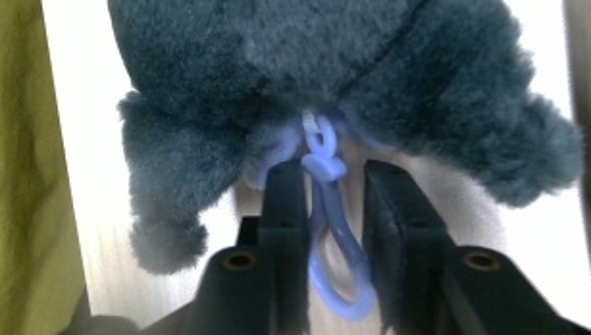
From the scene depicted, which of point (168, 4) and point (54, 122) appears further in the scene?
point (54, 122)

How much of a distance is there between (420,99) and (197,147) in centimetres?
4.8

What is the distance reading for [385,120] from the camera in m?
0.08

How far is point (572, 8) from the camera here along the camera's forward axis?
0.09 meters

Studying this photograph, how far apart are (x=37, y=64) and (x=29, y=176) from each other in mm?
52

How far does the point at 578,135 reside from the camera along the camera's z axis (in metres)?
0.07

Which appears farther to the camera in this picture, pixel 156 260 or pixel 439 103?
pixel 156 260

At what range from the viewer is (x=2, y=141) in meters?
0.18

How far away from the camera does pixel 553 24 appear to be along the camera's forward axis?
0.09m

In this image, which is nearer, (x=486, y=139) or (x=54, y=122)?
(x=486, y=139)

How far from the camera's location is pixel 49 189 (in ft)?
0.66

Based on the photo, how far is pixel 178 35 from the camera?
7.5 centimetres

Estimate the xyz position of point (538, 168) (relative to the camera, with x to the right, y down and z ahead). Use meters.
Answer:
(0.042, 0.000, 0.071)

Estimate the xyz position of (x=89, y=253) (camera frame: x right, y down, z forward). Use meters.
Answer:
(-0.069, 0.029, 0.139)

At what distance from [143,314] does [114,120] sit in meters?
0.06

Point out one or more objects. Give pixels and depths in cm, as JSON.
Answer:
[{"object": "plush toy", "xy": [295, 45], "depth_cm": 7.3}]

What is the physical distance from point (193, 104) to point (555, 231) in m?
0.09

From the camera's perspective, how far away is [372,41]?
0.08 metres
